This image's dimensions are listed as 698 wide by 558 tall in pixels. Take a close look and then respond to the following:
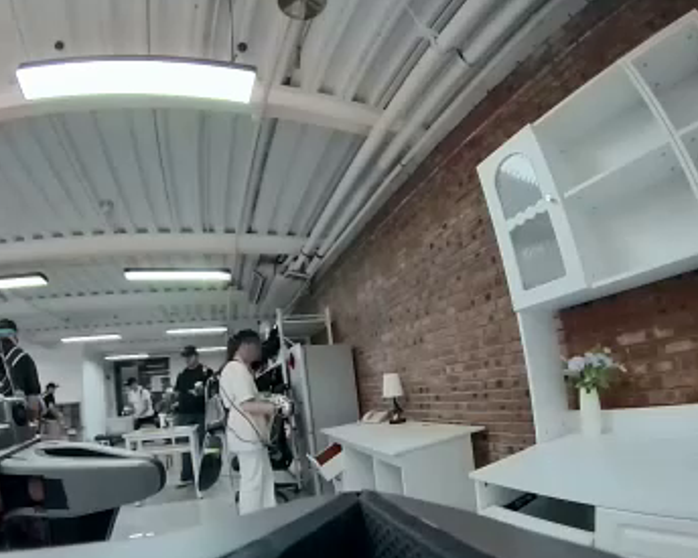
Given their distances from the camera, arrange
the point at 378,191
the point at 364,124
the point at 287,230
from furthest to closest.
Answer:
the point at 287,230 → the point at 378,191 → the point at 364,124

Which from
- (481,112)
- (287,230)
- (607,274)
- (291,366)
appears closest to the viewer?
(607,274)

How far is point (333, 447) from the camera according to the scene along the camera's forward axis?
6.994 ft

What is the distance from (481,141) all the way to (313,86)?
3.668 ft

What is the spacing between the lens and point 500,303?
152.5 cm

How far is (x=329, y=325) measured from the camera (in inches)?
141.26

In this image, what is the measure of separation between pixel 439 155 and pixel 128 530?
12.680 feet

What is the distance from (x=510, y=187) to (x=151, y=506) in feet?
13.022

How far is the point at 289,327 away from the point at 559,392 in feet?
9.829

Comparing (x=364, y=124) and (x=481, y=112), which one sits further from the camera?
(x=364, y=124)

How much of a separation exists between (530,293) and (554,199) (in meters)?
0.342

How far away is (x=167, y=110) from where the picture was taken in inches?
74.30

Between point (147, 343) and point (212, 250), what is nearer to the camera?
point (212, 250)

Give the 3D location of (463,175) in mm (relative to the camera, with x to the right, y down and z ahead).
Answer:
(690, -651, 1827)

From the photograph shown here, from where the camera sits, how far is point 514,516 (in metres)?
0.633

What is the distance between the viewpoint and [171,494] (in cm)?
269.8

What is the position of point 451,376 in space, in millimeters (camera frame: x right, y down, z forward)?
(650, 601, 1804)

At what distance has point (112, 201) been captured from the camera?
101.66 inches

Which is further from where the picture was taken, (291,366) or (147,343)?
(147,343)

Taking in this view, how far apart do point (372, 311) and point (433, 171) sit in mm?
1305

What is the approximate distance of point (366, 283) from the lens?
2.929 m

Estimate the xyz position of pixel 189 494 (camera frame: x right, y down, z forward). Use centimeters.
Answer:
(-183.8, 232.1, 268.9)

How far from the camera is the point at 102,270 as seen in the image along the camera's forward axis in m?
3.533
